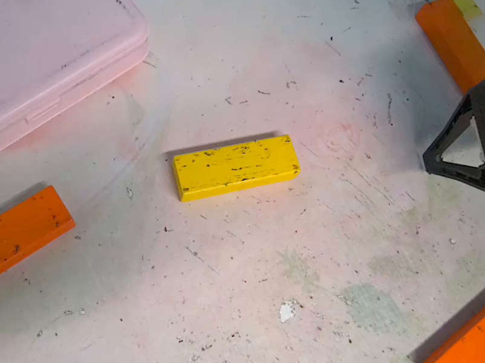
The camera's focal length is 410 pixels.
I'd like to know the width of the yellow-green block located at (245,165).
3.1 cm.
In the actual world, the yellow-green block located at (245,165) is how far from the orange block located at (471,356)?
19.4 cm.
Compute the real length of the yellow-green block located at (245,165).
9.0 cm.
